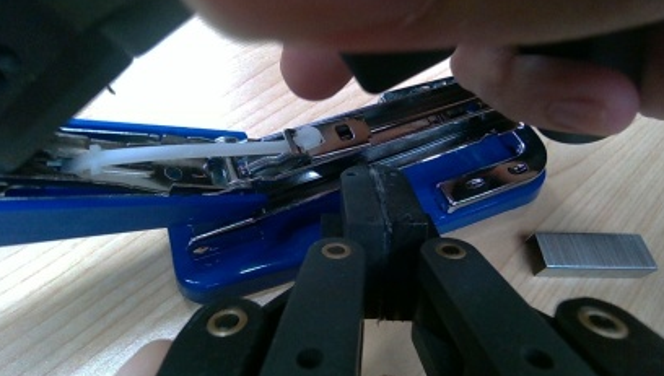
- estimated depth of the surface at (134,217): 82 mm.
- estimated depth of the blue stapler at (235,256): 103 mm.
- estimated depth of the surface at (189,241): 101 mm.
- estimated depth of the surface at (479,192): 115 mm.
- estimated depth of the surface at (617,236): 114 mm.
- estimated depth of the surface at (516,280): 112 mm.
